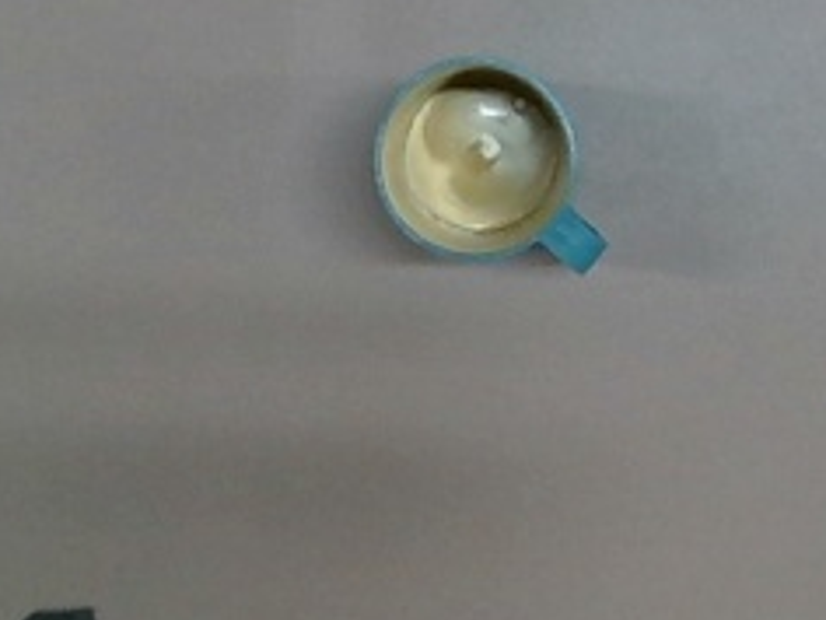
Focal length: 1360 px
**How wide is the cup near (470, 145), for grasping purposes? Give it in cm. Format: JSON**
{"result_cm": 9.2}

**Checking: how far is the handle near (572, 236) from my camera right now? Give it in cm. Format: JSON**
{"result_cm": 62.1}

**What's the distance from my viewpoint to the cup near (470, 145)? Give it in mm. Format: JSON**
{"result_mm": 636}

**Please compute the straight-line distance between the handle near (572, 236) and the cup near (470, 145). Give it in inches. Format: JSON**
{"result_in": 2.6}

